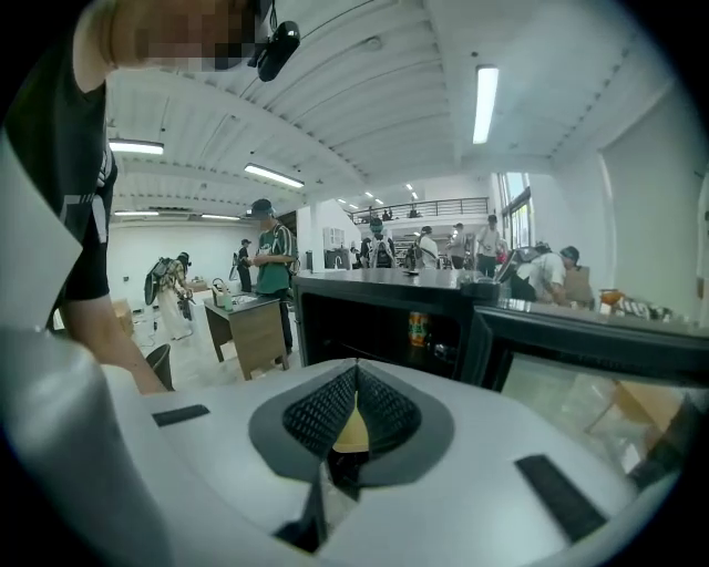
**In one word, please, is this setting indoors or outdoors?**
Indoors

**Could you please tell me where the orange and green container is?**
It is inside the open, dark box-shaped appliance.

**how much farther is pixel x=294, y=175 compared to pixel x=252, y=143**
1.17 m

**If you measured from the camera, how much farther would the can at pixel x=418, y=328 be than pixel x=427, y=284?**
0.15 m

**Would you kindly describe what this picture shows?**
A fisheye view past a gripper shows an open black appliance in a bright white room where several people, some wearing caps and backpacks, stand or work around tables.

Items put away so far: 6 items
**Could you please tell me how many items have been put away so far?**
6 items

